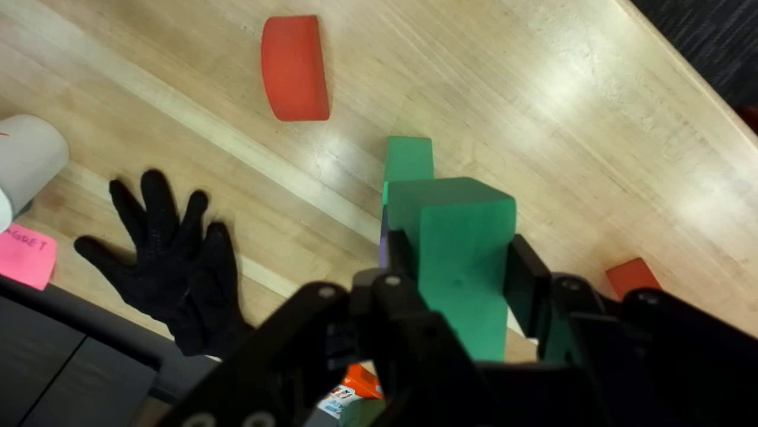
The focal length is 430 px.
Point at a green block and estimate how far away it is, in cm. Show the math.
Position in the image: (409, 166)
Endpoints: (385, 170), (433, 173)
Apparent span = sqrt((433 - 385)^2 + (173 - 170)^2) = 48 px
Actual span ≈ 3.6 cm
Distance = focal length * actual span / apparent span = 430 * 3.6 / 48 = 32.2 cm
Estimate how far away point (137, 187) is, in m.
0.429
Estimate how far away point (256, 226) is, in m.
0.445
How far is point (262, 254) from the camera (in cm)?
46.8
